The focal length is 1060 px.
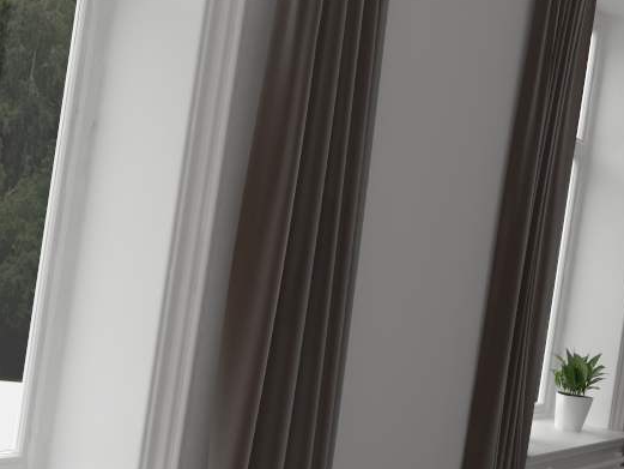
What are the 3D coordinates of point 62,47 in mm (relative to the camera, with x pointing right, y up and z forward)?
(-566, 424, 2430)

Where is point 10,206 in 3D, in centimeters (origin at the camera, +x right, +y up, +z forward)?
(-67, 6, 236)

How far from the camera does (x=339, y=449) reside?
9.58ft

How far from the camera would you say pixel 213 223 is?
2357 mm

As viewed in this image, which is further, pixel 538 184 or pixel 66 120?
pixel 538 184

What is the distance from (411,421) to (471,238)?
631 mm

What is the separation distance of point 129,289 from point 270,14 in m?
0.71

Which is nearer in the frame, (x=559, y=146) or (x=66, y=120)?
(x=66, y=120)

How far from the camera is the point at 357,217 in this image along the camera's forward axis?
2.62 meters

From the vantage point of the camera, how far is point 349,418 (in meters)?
2.94

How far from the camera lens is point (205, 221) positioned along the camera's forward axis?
2353 mm

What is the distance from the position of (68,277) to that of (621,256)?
3.19 m

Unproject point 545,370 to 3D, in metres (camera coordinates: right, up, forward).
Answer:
(1.11, -0.65, 5.04)

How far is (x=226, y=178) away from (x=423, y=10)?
956 millimetres

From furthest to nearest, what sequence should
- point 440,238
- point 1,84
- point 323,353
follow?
point 440,238, point 323,353, point 1,84

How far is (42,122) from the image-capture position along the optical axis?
2406mm

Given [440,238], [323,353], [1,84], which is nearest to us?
[1,84]

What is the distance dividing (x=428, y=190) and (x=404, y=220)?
0.15m

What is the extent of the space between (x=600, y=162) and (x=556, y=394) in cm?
112

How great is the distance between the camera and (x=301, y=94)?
236cm

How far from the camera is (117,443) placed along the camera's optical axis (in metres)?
2.35

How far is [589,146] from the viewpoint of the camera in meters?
5.09

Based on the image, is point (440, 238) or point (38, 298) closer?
point (38, 298)
